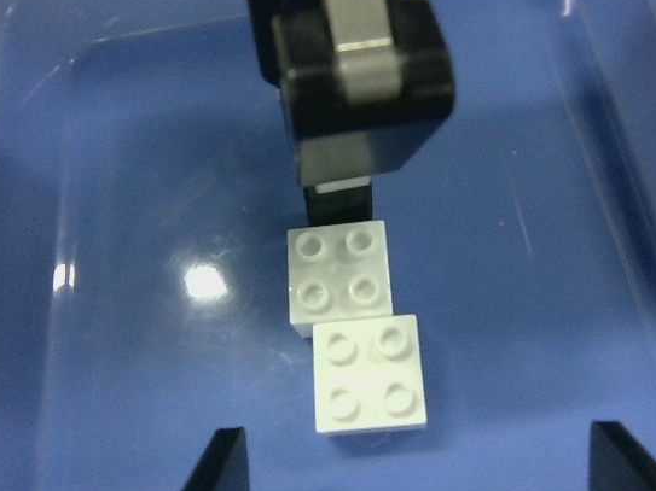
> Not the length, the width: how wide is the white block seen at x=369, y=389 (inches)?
1.2
